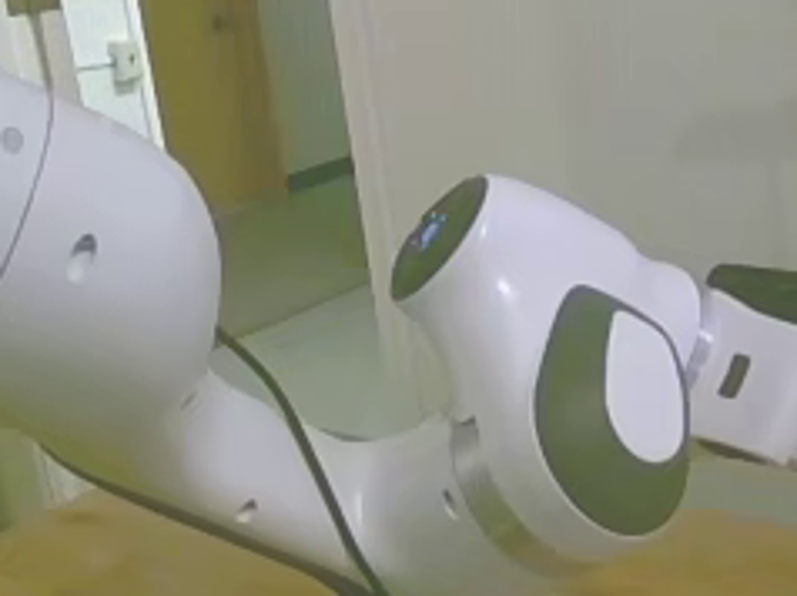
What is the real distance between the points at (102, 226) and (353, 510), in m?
0.223
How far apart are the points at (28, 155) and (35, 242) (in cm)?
3.3
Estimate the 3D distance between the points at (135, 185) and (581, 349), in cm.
20.2
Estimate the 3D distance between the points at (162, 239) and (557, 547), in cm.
20.8
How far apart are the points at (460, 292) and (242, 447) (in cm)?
13.2
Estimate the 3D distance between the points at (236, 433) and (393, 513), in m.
0.082
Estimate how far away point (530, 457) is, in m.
0.538
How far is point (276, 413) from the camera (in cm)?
61.6
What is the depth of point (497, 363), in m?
0.559
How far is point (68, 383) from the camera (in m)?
0.461
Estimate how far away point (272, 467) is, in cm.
61.7
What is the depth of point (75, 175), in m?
0.461
